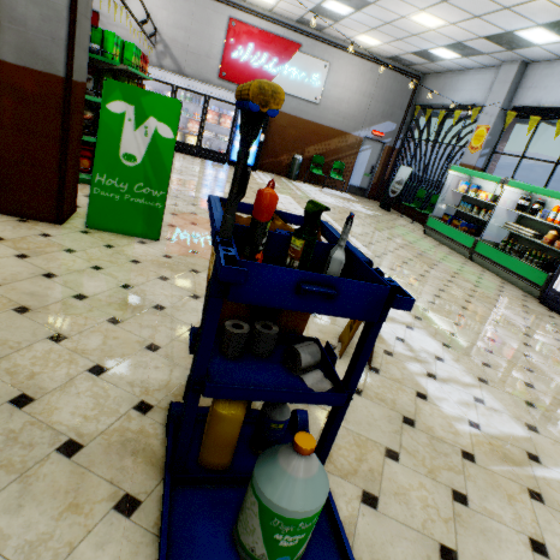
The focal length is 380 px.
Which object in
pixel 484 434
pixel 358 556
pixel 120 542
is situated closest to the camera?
pixel 120 542

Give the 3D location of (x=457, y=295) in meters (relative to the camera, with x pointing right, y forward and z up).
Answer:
(2.98, 6.34, -0.25)

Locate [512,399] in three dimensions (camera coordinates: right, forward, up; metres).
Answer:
(2.21, 3.57, -1.13)

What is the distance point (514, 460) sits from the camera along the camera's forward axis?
9.00ft

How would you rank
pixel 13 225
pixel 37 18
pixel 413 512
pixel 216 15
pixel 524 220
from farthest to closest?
1. pixel 216 15
2. pixel 524 220
3. pixel 13 225
4. pixel 37 18
5. pixel 413 512

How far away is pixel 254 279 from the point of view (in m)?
1.41

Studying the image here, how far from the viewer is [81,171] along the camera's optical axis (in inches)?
254

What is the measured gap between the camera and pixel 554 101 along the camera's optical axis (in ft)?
29.6

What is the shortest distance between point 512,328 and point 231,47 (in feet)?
40.2

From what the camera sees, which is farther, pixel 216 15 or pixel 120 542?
pixel 216 15

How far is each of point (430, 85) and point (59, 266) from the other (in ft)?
48.1

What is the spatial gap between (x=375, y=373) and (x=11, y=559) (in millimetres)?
2654

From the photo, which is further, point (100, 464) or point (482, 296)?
point (482, 296)

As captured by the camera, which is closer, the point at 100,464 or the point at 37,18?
the point at 100,464

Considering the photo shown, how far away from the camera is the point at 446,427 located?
2901 millimetres

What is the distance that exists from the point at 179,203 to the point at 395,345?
15.3 ft

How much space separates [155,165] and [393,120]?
12.8 metres

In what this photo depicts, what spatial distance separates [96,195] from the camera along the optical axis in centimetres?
461

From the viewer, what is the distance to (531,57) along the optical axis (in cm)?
947

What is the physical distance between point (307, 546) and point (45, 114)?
14.8ft

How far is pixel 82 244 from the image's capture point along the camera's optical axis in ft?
13.8

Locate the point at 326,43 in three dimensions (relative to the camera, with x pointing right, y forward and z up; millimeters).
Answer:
(1634, 13364, 8214)

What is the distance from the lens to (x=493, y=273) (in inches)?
346
